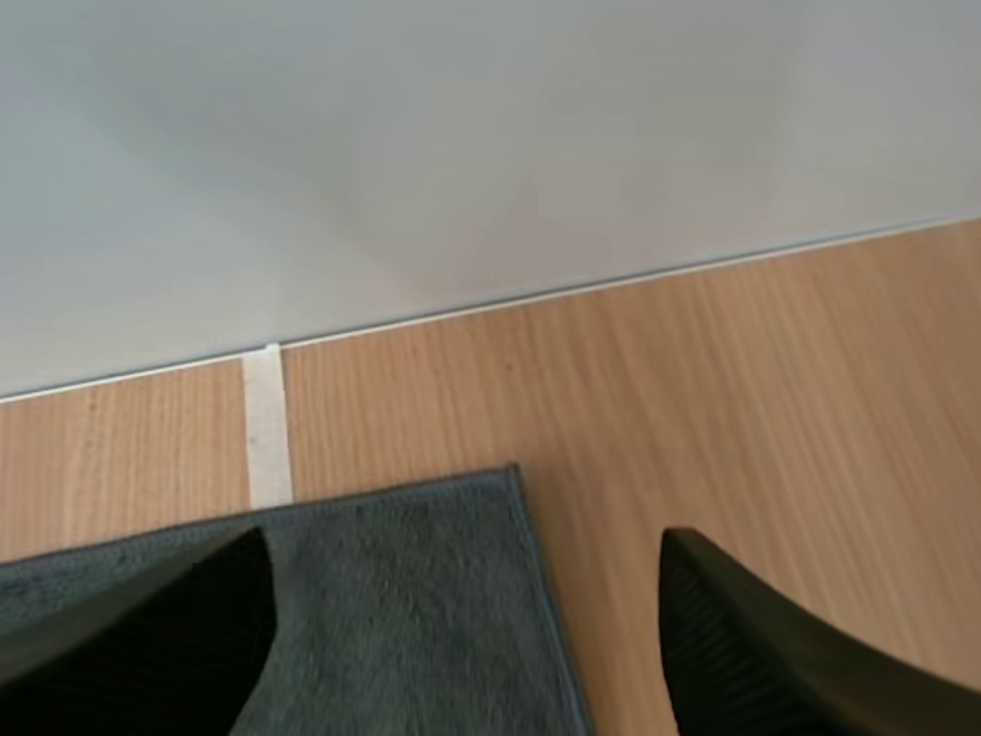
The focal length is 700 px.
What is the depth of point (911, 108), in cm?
15.3
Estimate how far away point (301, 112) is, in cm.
11.6
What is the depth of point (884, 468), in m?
0.19
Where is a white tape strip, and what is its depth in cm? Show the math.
Location: (263, 387)
Endpoints: (260, 350), (272, 505)
Apparent span = √((272 - 260)² + (505 - 350)²) = 155 px
Actual span ≈ 4.6 cm
Distance from the camera = focal length · actual span / apparent span = 700 · 4.6 / 155 = 20.8 cm
